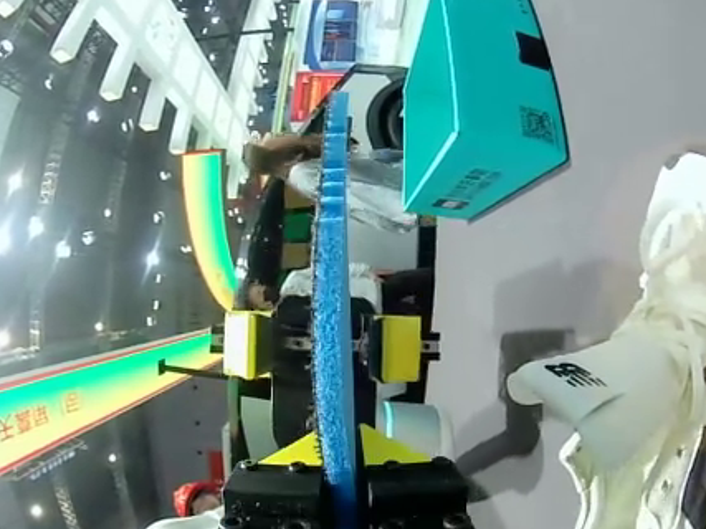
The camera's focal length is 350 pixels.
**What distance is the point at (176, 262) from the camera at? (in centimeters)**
I'd estimate 644.9 centimeters.

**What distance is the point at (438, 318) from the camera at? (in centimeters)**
I'd estimate 87.6 centimeters.

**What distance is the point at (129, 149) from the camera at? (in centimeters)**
I'd estimate 519.7 centimeters.

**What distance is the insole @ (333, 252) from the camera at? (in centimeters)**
I'd estimate 8.9 centimeters.

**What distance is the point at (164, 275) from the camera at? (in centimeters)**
I'd estimate 619.1 centimeters.

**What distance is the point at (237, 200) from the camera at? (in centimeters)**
I'd estimate 631.1 centimeters.

